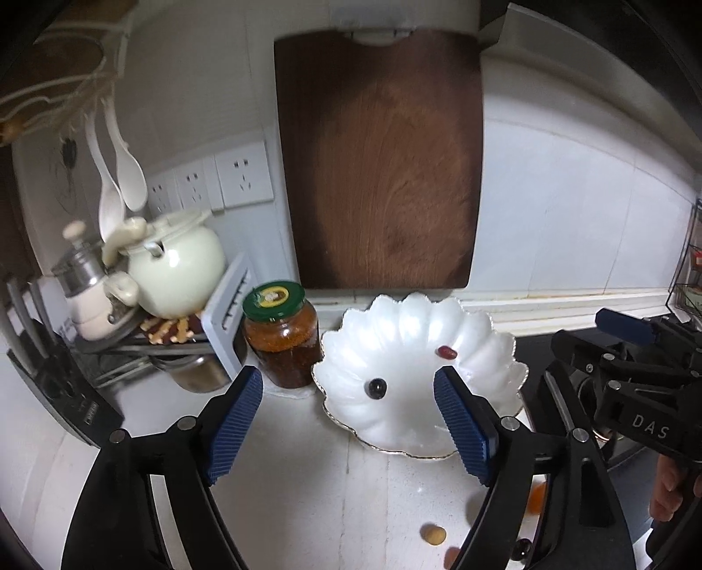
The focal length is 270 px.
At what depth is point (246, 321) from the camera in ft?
1.108

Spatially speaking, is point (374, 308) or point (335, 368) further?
point (374, 308)

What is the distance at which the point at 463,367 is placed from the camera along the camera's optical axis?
1.253ft

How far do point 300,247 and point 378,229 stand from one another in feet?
0.381

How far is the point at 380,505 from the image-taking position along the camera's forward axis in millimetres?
237

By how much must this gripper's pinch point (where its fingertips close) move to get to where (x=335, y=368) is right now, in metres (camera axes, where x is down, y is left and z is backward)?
(0.062, 0.017, -0.235)

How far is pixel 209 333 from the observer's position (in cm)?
27.5

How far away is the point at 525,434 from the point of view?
64 millimetres

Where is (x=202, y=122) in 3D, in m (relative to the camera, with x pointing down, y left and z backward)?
(-0.266, 0.220, -0.301)

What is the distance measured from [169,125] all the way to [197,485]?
0.482m

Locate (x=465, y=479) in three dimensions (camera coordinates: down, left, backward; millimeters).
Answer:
(218, -140, -246)

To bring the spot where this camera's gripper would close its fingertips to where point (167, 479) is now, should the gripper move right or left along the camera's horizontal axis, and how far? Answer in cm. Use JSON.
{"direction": "left", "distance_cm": 4.8}

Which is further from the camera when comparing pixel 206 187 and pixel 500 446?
pixel 206 187

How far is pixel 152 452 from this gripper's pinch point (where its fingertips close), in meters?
0.096

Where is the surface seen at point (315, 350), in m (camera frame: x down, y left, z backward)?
(0.072, 0.045, -0.363)

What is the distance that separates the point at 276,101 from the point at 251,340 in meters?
0.327

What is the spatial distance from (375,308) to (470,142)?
0.959 feet

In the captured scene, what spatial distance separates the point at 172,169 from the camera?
0.341 m

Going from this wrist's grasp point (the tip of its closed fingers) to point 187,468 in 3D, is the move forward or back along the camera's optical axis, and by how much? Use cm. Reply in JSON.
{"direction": "back", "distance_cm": 7.8}

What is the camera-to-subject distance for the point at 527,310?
1.459 ft

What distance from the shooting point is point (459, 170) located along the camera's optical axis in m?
0.307

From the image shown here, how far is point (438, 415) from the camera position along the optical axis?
1.062ft

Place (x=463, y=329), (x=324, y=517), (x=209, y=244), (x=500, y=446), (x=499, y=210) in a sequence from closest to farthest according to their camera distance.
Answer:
(x=500, y=446), (x=324, y=517), (x=209, y=244), (x=499, y=210), (x=463, y=329)

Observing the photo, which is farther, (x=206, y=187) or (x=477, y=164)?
(x=206, y=187)

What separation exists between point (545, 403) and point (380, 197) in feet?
1.276

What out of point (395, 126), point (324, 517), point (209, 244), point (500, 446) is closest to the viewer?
point (500, 446)

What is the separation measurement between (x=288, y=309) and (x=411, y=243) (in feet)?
0.638
